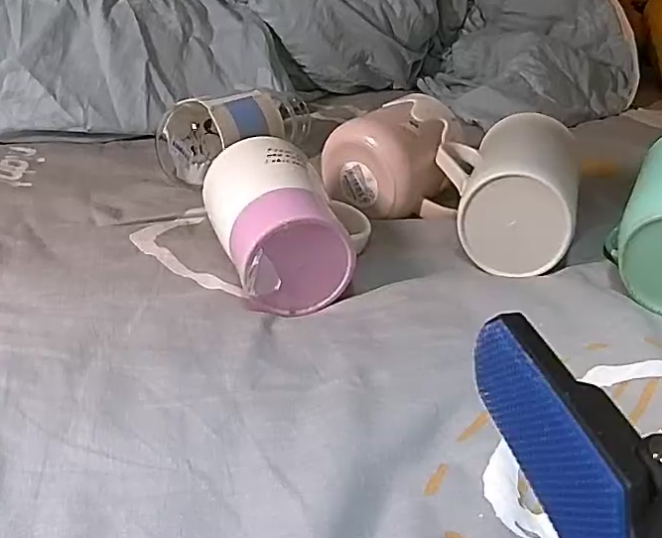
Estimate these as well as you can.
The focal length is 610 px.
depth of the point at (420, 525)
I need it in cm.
It's roughly 19.8 cm from the lens.
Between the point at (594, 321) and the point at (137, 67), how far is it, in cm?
Estimated: 49.7 cm.
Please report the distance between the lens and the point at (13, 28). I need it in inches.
Roughly 20.8 in.
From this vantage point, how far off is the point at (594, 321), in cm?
Somewhere near 31.7 cm.
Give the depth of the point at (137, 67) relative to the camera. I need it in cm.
It's roughly 58.3 cm from the lens.
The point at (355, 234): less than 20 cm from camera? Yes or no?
no
